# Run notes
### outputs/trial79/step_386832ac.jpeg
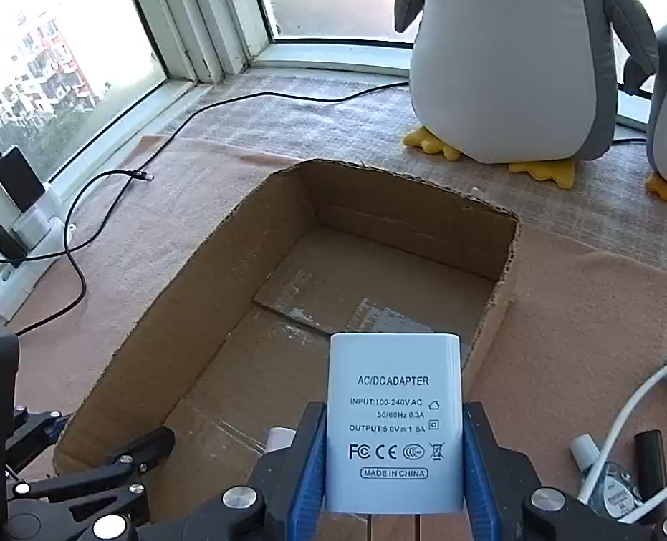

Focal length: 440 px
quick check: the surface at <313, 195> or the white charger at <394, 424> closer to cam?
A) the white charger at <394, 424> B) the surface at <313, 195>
A
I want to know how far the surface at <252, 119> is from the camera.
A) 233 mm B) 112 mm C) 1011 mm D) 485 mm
D
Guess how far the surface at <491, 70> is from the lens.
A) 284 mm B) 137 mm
A
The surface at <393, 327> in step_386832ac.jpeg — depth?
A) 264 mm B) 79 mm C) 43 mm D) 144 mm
A
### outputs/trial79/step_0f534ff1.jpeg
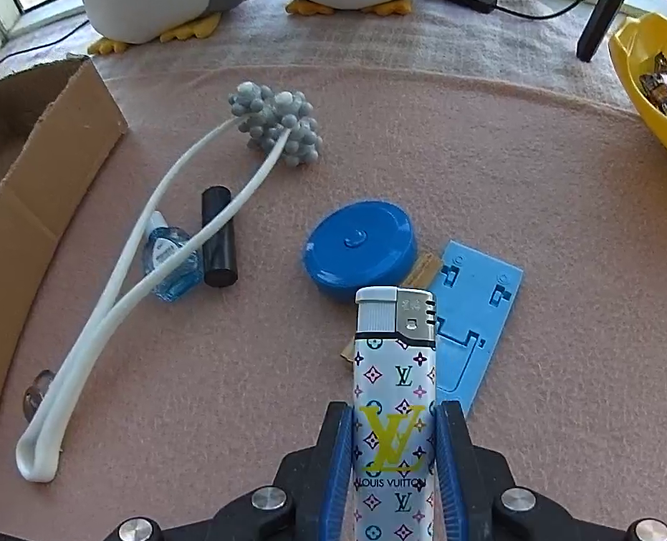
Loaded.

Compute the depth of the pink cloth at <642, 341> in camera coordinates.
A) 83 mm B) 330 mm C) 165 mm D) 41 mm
C
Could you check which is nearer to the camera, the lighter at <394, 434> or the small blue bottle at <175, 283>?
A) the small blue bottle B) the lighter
B
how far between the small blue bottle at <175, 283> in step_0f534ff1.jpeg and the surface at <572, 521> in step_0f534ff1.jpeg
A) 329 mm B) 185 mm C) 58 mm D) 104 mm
B
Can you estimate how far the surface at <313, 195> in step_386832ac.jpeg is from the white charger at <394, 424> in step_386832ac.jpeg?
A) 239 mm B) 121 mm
A
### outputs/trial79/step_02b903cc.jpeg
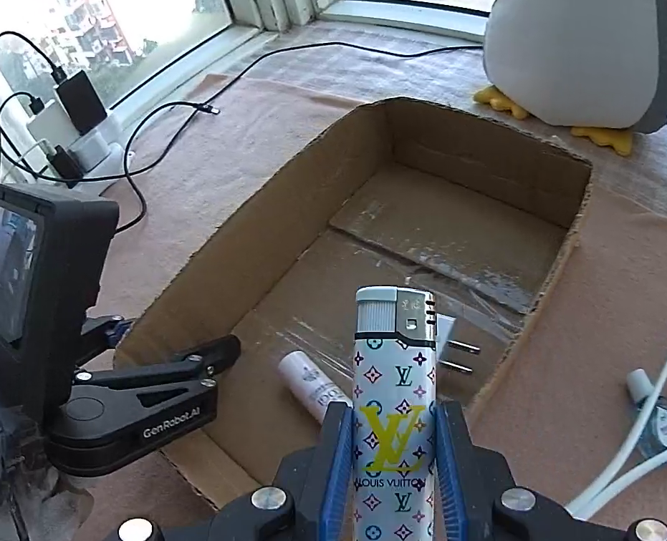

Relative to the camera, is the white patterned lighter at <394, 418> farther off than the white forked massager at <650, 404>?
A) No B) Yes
A
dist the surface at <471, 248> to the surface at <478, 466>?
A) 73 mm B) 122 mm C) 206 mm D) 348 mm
C
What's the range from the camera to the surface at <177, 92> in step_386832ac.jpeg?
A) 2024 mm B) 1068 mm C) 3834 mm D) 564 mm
D
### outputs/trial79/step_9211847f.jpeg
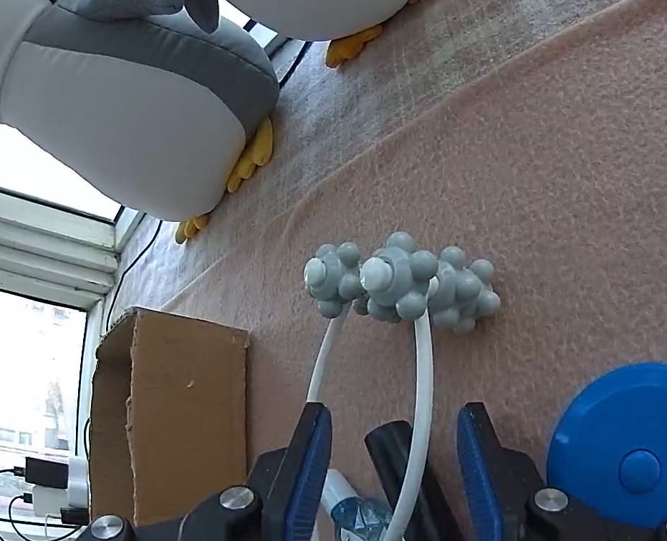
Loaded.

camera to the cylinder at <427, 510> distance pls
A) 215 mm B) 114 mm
B
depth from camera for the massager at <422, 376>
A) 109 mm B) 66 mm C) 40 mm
A
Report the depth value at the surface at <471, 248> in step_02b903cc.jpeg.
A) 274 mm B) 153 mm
A
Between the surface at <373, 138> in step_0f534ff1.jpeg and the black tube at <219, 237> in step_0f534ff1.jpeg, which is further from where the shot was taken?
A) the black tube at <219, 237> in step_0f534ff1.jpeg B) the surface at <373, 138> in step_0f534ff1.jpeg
B
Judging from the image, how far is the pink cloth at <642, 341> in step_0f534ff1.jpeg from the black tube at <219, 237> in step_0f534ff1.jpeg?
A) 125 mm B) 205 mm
B
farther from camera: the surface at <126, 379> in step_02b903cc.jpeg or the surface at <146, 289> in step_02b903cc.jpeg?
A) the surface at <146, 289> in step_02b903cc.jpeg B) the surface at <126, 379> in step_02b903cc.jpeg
A
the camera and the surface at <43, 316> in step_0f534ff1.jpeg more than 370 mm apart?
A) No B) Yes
A
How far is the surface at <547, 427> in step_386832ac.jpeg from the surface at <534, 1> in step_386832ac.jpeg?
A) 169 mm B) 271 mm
B
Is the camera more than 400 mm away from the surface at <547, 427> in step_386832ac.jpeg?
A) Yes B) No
B
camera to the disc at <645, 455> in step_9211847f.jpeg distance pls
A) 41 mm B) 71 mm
B
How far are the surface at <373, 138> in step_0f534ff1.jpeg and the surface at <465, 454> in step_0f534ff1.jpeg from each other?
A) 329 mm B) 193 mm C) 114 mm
B
